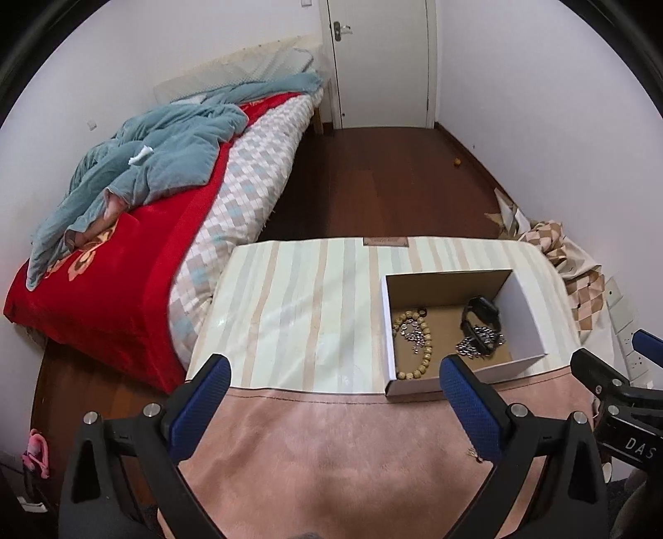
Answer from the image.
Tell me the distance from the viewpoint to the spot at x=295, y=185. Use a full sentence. In camera coordinates, the spot at x=295, y=185 has a depth of 1.39 m.
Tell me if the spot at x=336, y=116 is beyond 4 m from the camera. Nope
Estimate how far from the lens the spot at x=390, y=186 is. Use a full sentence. The distance between the lens and the spot at x=390, y=186 is 1.30 m.
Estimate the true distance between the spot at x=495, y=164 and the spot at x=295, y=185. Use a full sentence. The estimated distance from the spot at x=295, y=185 to the spot at x=495, y=164 is 1.20 m.
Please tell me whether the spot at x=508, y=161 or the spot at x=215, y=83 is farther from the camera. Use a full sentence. Of the two, the spot at x=508, y=161 and the spot at x=215, y=83, the farther is the spot at x=215, y=83.
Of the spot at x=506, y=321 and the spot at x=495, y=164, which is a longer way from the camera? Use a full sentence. For the spot at x=506, y=321 versus the spot at x=495, y=164, the deeper object is the spot at x=495, y=164.
